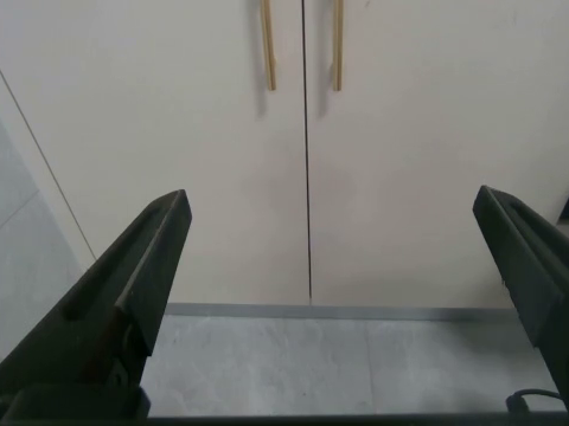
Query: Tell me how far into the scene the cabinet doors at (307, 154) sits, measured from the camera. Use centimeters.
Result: Roughly 53 cm from the viewpoint.
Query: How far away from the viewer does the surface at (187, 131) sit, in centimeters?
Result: Looks like 52 cm.
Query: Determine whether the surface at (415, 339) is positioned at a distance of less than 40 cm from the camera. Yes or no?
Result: No.
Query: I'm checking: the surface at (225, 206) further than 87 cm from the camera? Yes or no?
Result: No.
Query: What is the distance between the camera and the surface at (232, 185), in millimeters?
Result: Its depth is about 572 mm.
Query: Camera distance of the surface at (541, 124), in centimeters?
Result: That's 47 cm.
